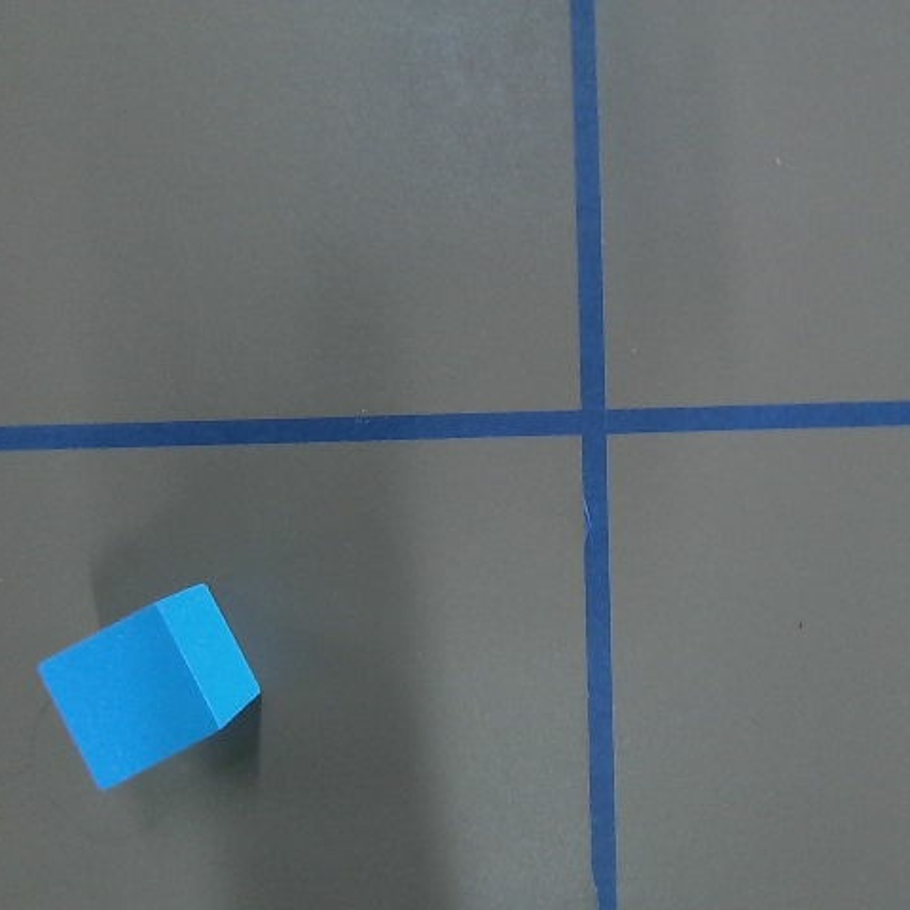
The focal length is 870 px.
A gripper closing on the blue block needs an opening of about sixty-seven millimetres.
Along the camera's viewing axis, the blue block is three hundred two millimetres out.
